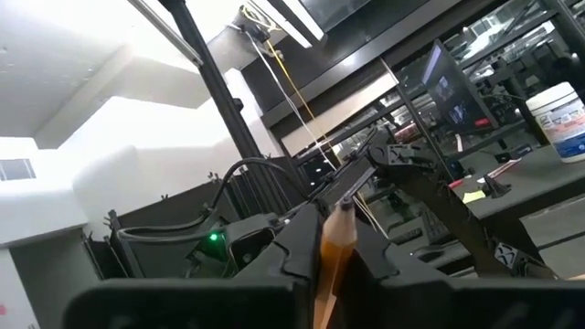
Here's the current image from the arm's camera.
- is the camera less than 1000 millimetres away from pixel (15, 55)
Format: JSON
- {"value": false}
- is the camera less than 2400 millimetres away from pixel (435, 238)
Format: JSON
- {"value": true}
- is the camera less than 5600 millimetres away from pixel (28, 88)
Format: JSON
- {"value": true}
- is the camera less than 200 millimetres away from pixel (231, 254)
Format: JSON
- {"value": false}
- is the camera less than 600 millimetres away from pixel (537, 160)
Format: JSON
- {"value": false}
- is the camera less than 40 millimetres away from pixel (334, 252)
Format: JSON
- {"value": false}
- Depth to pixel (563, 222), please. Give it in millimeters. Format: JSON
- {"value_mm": 2625}
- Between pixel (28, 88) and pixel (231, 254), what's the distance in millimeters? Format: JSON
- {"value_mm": 3360}
